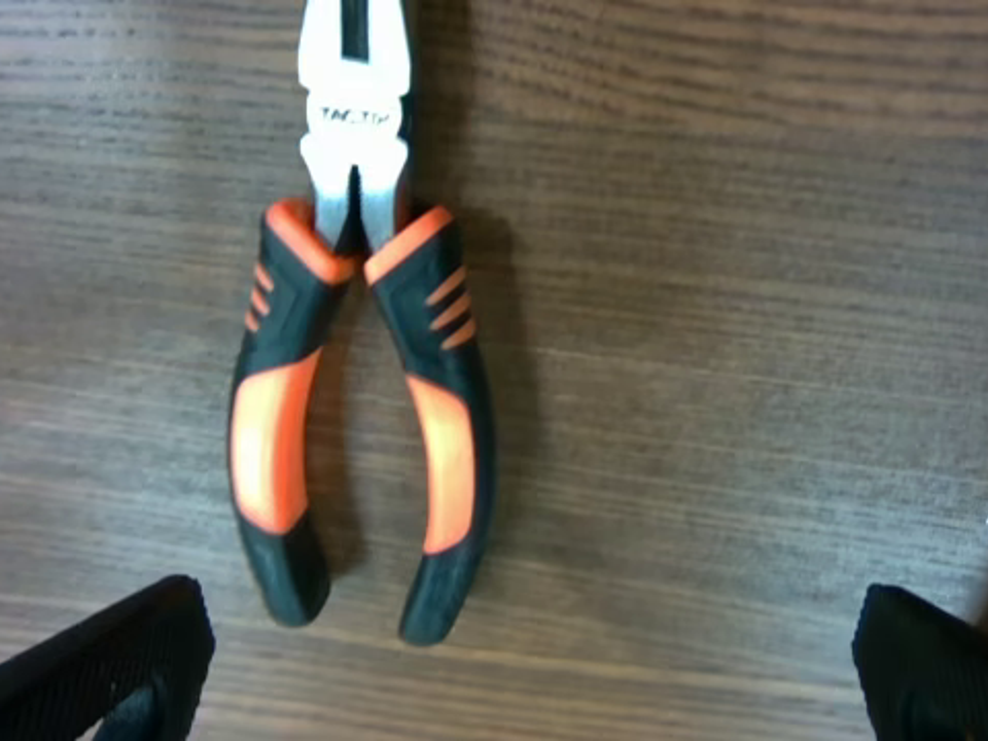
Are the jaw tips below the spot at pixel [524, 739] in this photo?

No.

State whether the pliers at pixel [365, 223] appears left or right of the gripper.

Should be left.

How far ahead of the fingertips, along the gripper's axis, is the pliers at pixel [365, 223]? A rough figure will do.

Estimated 4 centimeters.

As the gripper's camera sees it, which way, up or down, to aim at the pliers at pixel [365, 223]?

Shift up, then it points at the pliers at pixel [365, 223].

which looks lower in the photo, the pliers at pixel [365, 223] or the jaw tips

In the photo, the jaw tips appear lower than the pliers at pixel [365, 223].

